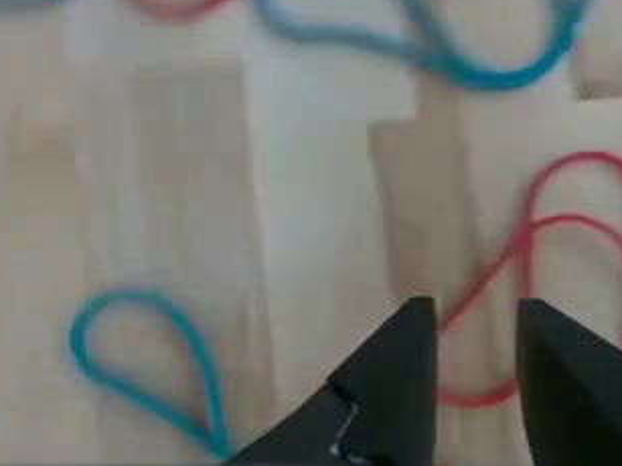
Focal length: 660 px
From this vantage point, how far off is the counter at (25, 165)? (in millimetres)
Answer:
176 mm
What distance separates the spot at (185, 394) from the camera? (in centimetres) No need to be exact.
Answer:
17 cm
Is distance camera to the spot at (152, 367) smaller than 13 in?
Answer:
Yes
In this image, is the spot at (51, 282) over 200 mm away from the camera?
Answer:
No
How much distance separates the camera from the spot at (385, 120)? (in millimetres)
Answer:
170 mm
